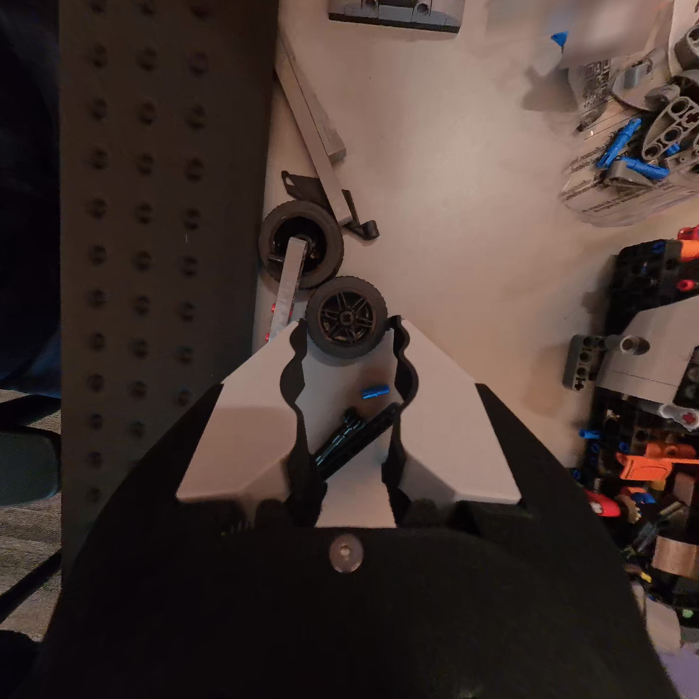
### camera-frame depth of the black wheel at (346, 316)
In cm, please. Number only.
14.9

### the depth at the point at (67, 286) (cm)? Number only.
14.6

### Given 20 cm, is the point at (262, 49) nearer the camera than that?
Yes

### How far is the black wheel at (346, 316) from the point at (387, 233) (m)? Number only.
0.052

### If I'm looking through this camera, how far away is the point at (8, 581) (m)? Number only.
1.015

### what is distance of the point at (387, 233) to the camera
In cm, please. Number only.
15.8

